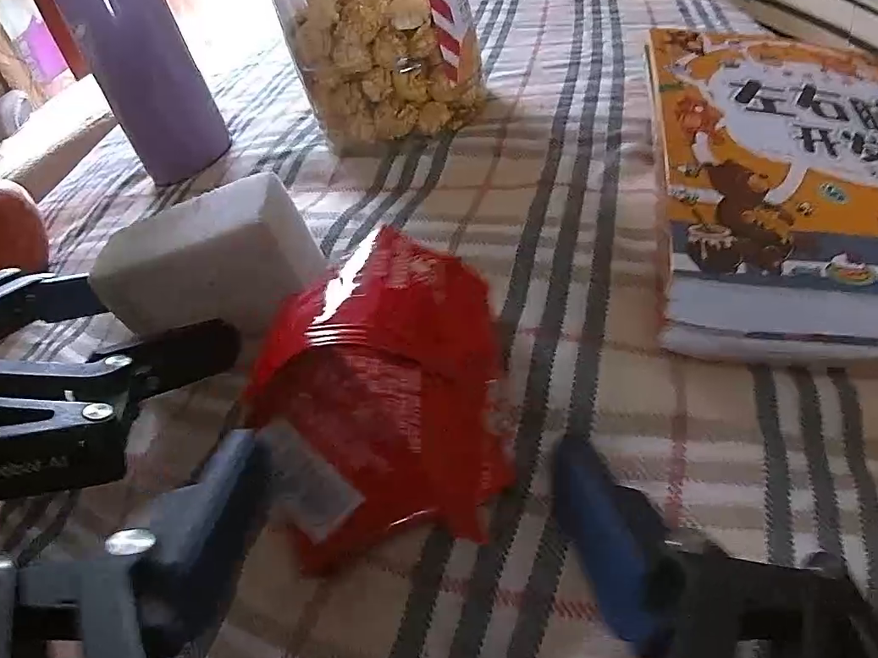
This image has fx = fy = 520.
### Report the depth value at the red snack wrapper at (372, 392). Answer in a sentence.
In camera coordinates, the red snack wrapper at (372, 392) has a depth of 4.1 in.

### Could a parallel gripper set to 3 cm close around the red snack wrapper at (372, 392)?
No

